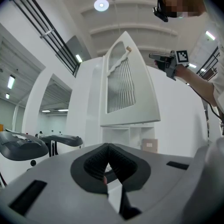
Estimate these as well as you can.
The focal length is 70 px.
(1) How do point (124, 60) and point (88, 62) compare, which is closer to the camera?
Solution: point (124, 60)
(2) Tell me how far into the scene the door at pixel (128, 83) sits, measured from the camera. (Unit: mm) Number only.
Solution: 245
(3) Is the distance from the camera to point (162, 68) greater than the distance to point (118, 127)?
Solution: no
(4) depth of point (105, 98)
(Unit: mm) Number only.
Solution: 374
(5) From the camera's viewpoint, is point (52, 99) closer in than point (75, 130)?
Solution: no
